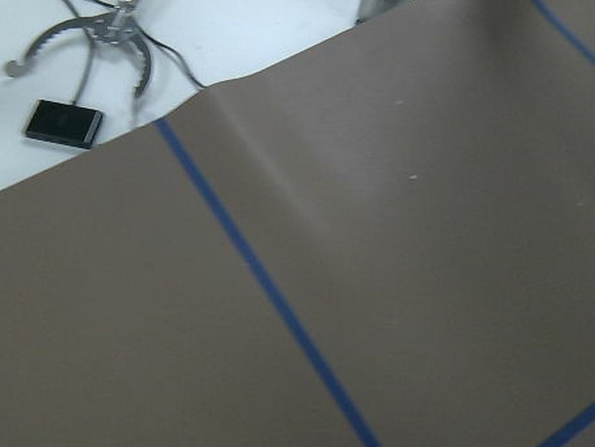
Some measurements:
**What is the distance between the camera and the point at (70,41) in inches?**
24.7 in

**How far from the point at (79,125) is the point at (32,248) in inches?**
5.7 in

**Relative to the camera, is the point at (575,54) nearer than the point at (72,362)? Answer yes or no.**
no

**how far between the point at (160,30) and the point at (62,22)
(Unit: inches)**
3.9 in

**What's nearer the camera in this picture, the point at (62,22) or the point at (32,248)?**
the point at (32,248)

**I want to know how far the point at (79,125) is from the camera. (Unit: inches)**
21.8 in

